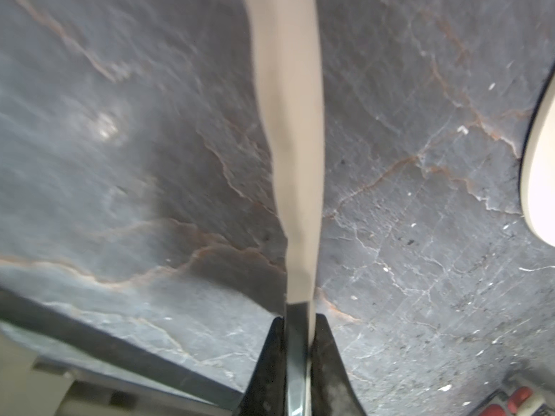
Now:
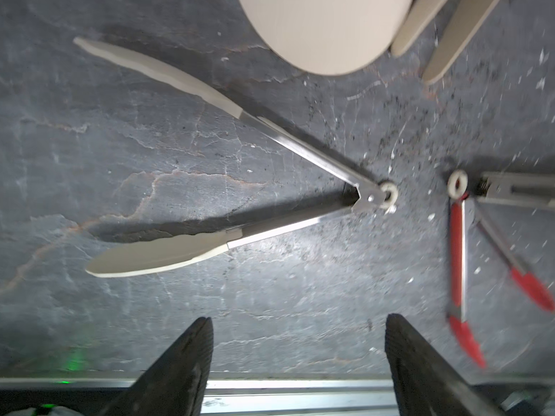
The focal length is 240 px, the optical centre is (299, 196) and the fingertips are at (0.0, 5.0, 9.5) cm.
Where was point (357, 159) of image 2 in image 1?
[466, 332]
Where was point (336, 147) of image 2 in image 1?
[463, 312]
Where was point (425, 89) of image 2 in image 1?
out of view
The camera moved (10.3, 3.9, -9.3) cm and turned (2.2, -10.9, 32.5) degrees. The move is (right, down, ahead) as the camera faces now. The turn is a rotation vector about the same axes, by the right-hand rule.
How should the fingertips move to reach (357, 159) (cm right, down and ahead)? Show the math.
Same point in image 1: (466, 332)
Lens distortion: small
Corrected for the turn = (466, 332) rotated by (-2.2, 10.9, -32.5) degrees = (613, 222)
Parallax in x = 613 - 357 = 256 px
Pixels from centre = 613 - 299 = 314 px
Depth = (focal length * move right - pixels from centre * move ahead) / parallax = (240 * 10.3 - 314 * (-9.3)) / 256 = (2472 - (-2920.2)) / 256 = 5392.2 / 256 = 21.1 cm
Right of the camera: about 5.1 cm
Down from the camera: about -3.1 cm
From the fingertips = (right, down, depth) - fingertips = (5.1, -3.1, 21.1) - (0.0, 5.0, 9.5) = (5.1, -8.1, 11.6) cm
If I closed now, would that point be between the fingertips? no
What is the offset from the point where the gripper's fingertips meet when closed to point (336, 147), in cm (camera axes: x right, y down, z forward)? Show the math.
Same point in image 1: (463, 312)
Lens distortion: small
Corrected for the turn = (463, 312) rotated by (-2.2, 10.9, -32.5) degrees = (593, 203)
Parallax in x = 593 - 336 = 257 px
Pixels from centre = 593 - 299 = 294 px
Depth = (focal length * move right - pixels from centre * move ahead) / parallax = (240 * 10.3 - 294 * (-9.3)) / 257 = (2472 - (-2734.2)) / 257 = 5206.2 / 257 = 20.3 cm
Right of the camera: about 3.1 cm
Down from the camera: about -3.9 cm
From the fingertips = (right, down, depth) - fingertips = (3.1, -3.9, 20.3) - (0.0, 5.0, 9.5) = (3.1, -8.9, 10.8) cm
If I closed now, would that point be between the fingertips? no
